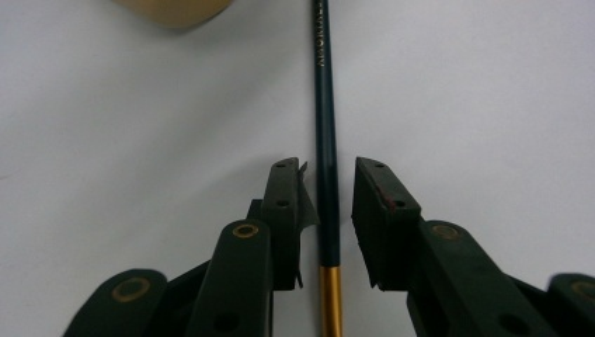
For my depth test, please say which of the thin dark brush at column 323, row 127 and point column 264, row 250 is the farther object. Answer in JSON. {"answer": "thin dark brush at column 323, row 127"}
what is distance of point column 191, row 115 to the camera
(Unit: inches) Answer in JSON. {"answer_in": 4.4}
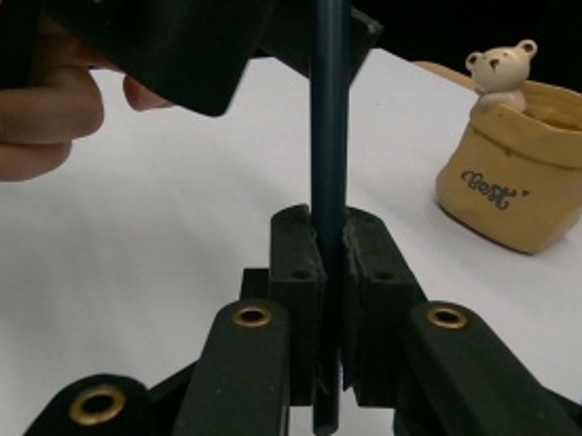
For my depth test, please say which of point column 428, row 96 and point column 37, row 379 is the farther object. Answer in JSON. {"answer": "point column 428, row 96"}
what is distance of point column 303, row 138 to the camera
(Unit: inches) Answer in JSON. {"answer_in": 14.6}
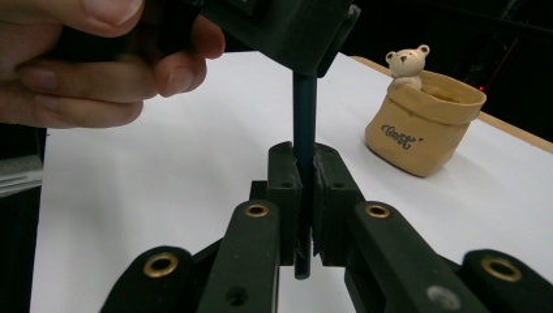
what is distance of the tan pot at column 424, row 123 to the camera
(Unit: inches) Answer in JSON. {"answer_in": 9.3}
